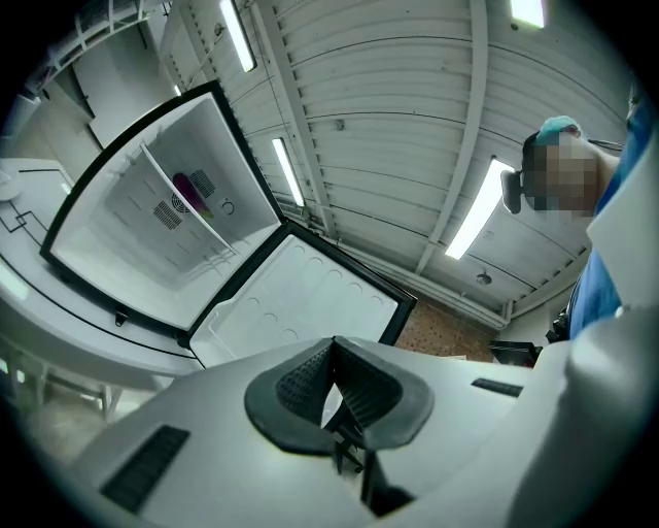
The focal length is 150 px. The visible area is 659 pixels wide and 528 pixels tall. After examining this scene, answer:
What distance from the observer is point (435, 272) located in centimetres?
255.1

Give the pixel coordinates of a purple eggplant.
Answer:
[187, 192]

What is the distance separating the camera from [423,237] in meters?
2.196

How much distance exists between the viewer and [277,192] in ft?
11.974

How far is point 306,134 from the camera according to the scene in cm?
185.1

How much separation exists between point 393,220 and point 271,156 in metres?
2.689

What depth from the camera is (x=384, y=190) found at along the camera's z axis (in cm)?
200.7

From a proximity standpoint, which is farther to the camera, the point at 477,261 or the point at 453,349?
the point at 453,349

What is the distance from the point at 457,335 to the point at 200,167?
368.3cm

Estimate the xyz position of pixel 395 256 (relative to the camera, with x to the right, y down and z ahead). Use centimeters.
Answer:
(121.0, -14.2, 294.6)

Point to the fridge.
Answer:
(154, 205)

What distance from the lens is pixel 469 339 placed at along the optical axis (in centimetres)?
219.9

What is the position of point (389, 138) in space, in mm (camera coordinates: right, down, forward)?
(615, -1383, 1411)

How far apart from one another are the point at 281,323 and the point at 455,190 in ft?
6.294

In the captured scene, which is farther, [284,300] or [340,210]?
[340,210]

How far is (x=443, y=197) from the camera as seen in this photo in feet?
5.117

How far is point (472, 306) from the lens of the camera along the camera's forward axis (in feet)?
7.099

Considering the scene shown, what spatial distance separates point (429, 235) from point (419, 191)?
72.3 centimetres

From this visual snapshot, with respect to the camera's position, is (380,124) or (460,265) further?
(460,265)
